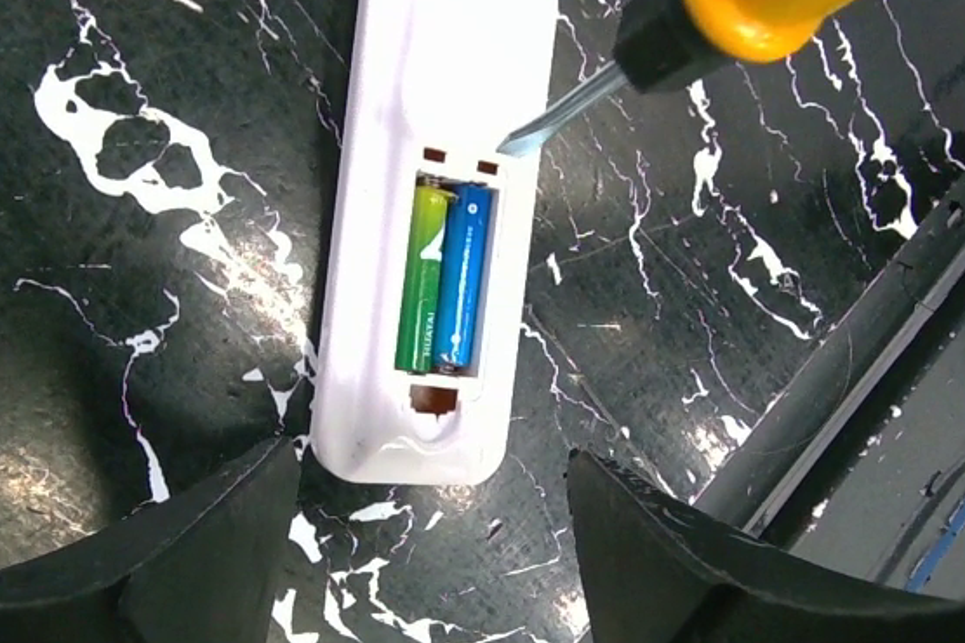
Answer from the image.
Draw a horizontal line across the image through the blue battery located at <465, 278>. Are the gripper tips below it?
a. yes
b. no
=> a
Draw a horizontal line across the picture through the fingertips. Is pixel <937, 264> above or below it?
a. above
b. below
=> a
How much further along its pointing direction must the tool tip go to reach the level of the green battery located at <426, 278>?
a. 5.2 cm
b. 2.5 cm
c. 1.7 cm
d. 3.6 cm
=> d
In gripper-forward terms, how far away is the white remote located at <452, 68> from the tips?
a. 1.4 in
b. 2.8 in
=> b
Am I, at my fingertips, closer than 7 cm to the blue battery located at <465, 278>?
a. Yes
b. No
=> a
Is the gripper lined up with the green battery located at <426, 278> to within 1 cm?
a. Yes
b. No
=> b
